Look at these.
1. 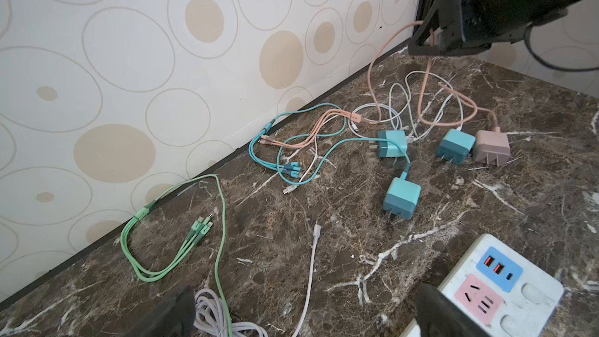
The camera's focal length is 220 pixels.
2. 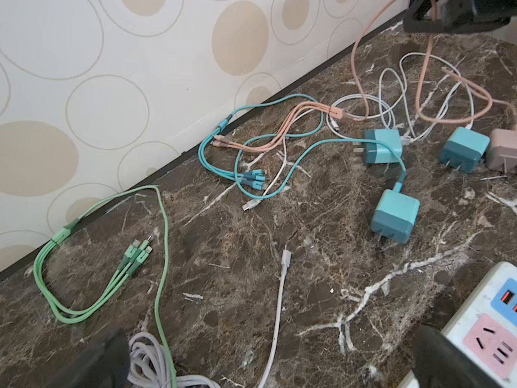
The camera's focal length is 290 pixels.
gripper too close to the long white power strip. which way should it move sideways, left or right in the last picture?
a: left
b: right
a: left
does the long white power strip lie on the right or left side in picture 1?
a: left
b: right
b: right
